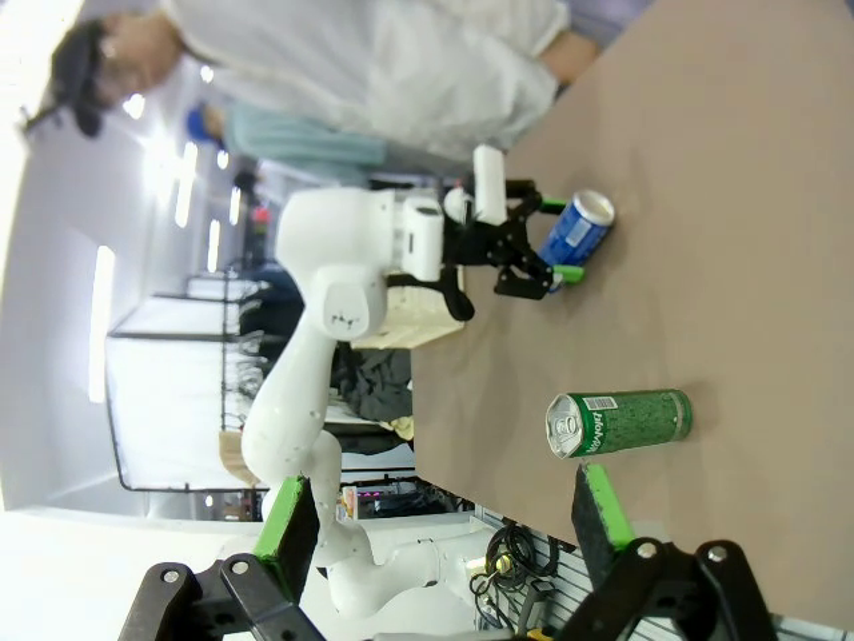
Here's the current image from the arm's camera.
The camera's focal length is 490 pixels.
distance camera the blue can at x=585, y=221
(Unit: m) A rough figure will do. Roughly 0.49 metres.
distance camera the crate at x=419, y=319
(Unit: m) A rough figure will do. Roughly 0.90 metres.
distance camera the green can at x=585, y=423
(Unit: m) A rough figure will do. Roughly 0.35 metres.
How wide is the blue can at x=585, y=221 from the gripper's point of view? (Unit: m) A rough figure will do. The blue can at x=585, y=221: about 0.05 metres.
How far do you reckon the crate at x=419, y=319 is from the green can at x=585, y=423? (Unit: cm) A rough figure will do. Approximately 57 centimetres.
